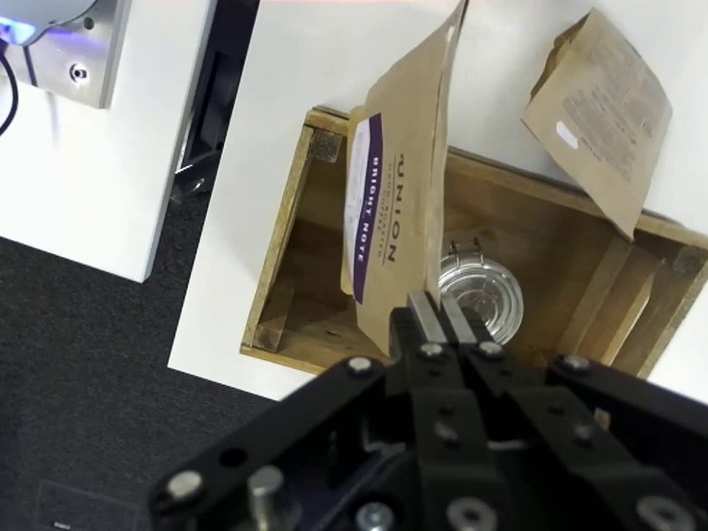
[INFO] closer: point (184, 436) or point (142, 26): point (142, 26)
[INFO] the leaning bag at (606, 122) camera distance: 16 inches
[INFO] estimated depth of the box at (281, 243): 16 inches
[INFO] point (619, 361) depth estimate: 19 inches
[INFO] measured depth of point (12, 302): 56 inches
[INFO] point (38, 87) distance from viewpoint: 19 inches
[INFO] Euclidean the box at (281, 243)–the leaning bag at (606, 122): 11 inches
[INFO] distance from point (619, 361) to point (12, 302): 61 inches
